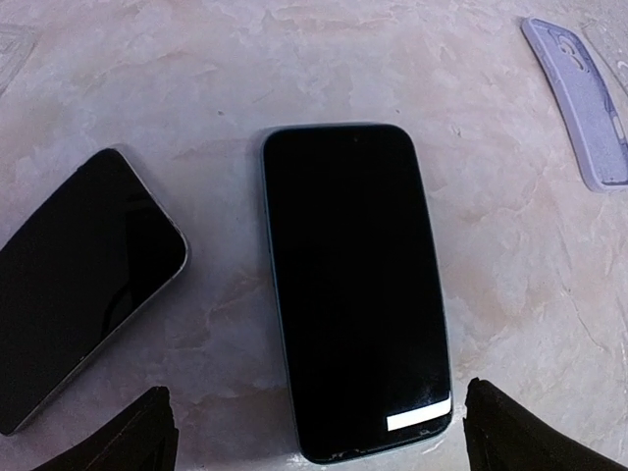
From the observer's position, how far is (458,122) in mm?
176

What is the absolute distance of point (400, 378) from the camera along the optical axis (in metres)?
0.134

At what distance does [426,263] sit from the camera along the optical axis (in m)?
0.145

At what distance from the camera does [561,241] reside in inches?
6.75

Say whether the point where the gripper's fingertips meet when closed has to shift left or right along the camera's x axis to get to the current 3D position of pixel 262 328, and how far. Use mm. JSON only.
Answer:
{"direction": "left", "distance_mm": 23}

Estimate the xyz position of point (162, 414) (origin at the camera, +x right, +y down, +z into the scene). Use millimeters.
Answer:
(-46, 54, 89)

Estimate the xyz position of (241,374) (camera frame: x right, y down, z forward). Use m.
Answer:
(-0.030, 0.057, 0.134)

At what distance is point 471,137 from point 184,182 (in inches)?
5.94

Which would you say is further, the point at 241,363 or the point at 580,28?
the point at 580,28

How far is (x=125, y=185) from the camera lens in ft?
0.432

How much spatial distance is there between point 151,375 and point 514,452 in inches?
5.31

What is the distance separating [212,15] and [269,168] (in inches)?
4.39

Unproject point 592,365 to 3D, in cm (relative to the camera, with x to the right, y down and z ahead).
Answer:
(17.5, 8.2, 15.9)

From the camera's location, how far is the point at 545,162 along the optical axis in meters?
0.181

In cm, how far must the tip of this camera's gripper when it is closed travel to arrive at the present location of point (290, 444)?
5.4

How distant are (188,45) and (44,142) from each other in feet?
0.311

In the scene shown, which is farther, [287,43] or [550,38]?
[550,38]

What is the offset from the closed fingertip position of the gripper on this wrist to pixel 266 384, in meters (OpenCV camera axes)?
(-0.021, 0.011, 0.040)

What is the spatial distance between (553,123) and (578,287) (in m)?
0.111

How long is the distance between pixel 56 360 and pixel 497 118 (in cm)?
26.4

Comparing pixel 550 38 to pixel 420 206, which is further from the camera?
pixel 550 38

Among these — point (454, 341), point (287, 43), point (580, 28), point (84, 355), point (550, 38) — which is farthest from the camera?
point (580, 28)

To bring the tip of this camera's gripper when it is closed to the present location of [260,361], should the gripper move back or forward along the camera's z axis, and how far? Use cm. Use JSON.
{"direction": "forward", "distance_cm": 4.2}

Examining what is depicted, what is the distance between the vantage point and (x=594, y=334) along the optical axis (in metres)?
0.163

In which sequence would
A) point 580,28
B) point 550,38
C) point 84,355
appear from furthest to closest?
point 580,28
point 550,38
point 84,355

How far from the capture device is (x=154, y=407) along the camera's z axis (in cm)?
8.4

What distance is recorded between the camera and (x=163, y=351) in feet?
0.429
